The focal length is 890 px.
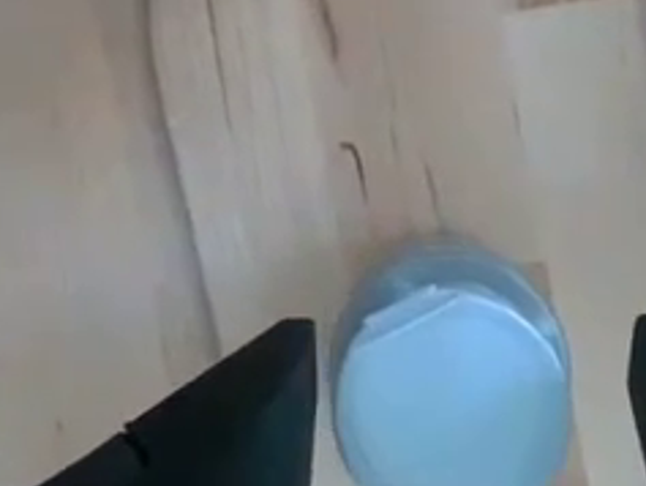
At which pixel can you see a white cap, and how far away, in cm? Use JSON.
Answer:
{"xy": [451, 410], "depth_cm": 9.8}

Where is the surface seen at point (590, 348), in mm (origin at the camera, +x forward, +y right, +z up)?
(192, 59, -23)

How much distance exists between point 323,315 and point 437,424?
10.1cm

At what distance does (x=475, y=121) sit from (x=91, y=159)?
8.6 centimetres

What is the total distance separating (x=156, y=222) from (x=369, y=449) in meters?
0.12

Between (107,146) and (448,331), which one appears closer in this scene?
(448,331)

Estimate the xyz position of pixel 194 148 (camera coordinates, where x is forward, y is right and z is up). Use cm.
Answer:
(20.1, -2.8, 2.1)

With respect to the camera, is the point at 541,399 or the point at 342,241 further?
the point at 342,241

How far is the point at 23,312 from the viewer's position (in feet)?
0.68

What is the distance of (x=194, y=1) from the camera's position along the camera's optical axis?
0.654ft

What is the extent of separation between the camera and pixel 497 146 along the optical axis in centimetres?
19.2

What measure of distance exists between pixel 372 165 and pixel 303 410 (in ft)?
0.35

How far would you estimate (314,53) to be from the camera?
0.645 ft

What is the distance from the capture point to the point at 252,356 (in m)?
0.09

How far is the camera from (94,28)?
7.96 inches

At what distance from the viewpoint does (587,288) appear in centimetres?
19.1

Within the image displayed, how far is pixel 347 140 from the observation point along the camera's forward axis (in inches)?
7.73
